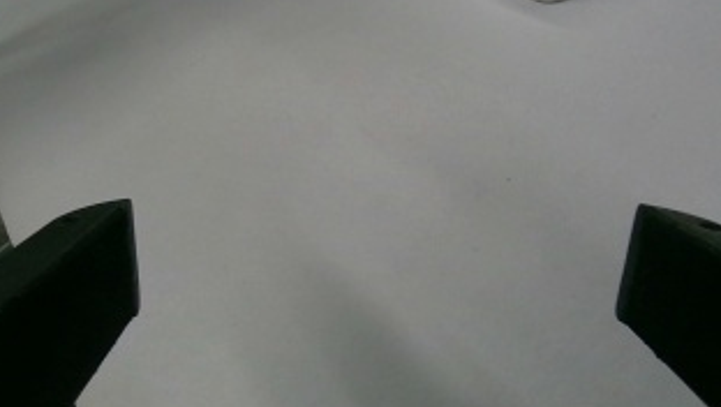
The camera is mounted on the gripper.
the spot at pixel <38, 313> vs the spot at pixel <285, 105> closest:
The spot at pixel <38, 313>.
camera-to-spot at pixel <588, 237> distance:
16 centimeters.
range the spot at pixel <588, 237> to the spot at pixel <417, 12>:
14 centimeters.
